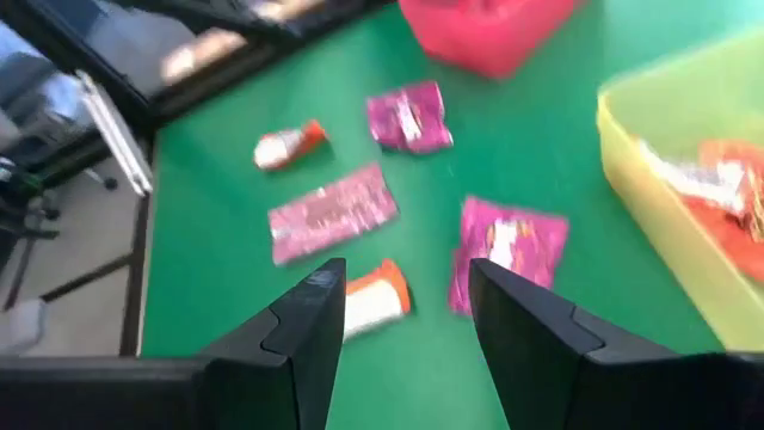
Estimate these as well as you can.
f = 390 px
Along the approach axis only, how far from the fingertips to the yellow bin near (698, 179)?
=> Around 11.3 cm to go.
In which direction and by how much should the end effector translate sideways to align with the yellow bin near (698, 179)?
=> 16.7 cm to the right or so.
